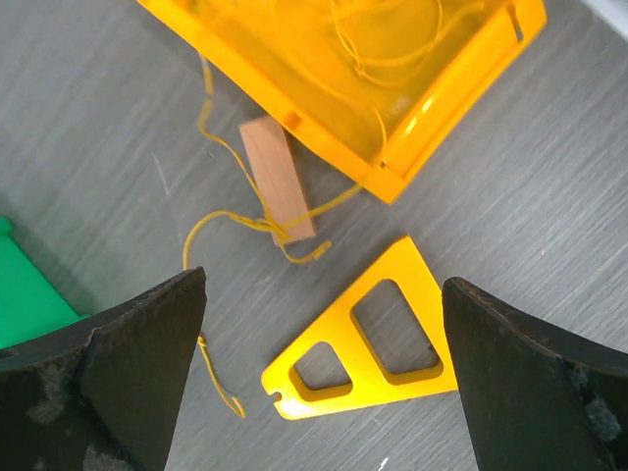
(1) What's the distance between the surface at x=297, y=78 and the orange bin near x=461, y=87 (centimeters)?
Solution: They're about 9.9 cm apart.
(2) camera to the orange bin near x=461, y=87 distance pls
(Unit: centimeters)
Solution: Roughly 20.4 cm.
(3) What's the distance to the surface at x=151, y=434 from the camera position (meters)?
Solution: 0.109 m from the camera.
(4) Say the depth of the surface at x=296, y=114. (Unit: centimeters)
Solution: Looks like 18.2 cm.
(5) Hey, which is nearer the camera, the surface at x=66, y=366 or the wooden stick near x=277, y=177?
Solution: The surface at x=66, y=366 is closer.
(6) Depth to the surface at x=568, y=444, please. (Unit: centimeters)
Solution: The depth is 7.1 cm.
